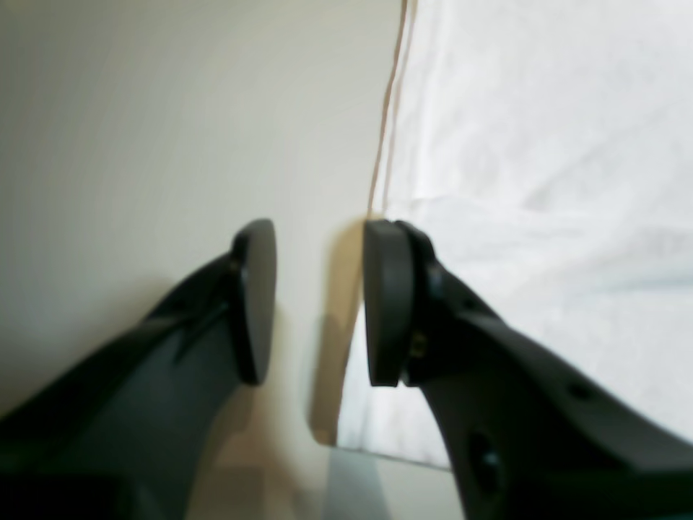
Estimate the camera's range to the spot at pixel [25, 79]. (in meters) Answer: about 0.300 m
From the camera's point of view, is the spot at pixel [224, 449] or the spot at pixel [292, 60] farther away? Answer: the spot at pixel [292, 60]
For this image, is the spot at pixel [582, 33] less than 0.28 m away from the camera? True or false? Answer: true
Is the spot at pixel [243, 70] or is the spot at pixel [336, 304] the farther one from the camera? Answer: the spot at pixel [243, 70]
